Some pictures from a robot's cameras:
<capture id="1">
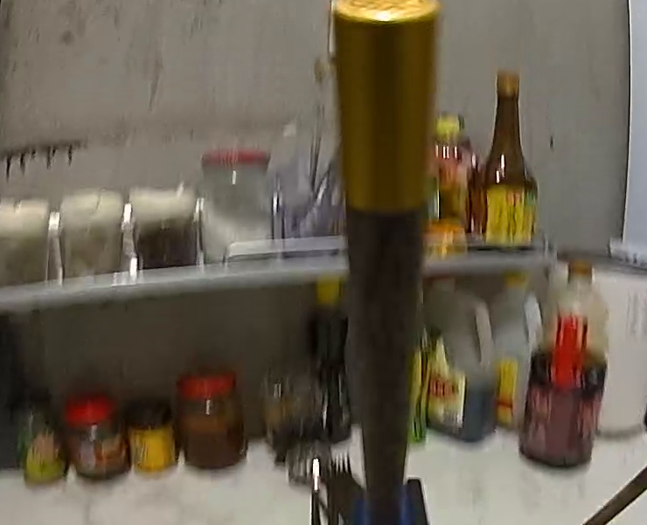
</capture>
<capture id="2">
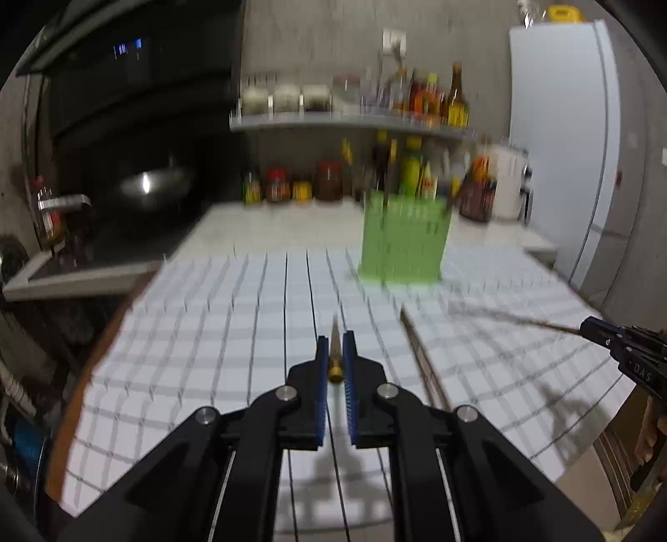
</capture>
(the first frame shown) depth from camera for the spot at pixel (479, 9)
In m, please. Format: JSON {"estimate_m": 0.809}
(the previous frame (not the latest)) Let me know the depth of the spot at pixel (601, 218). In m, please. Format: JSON {"estimate_m": 0.942}
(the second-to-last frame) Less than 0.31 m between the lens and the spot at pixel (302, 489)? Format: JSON {"estimate": false}
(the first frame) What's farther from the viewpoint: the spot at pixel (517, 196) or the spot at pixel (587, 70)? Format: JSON {"estimate": "spot at pixel (587, 70)"}
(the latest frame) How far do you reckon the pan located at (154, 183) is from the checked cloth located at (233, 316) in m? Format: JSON {"estimate_m": 0.688}
